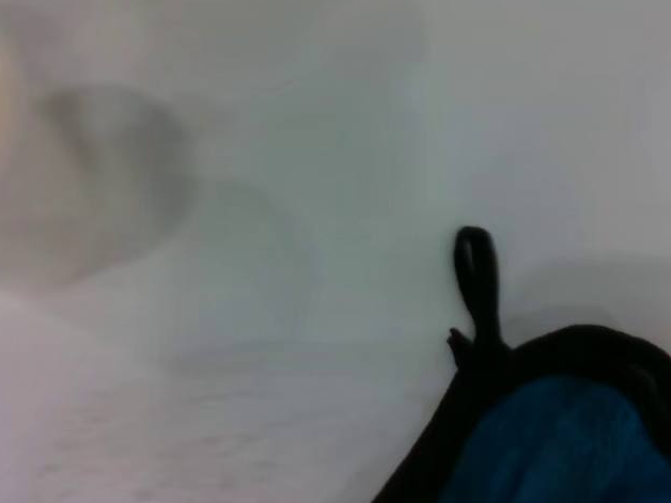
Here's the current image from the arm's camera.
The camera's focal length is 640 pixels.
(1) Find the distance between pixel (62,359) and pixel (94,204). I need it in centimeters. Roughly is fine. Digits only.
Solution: 6
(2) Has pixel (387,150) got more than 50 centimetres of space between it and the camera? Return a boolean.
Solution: false
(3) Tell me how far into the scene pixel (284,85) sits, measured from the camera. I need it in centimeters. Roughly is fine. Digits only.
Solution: 25
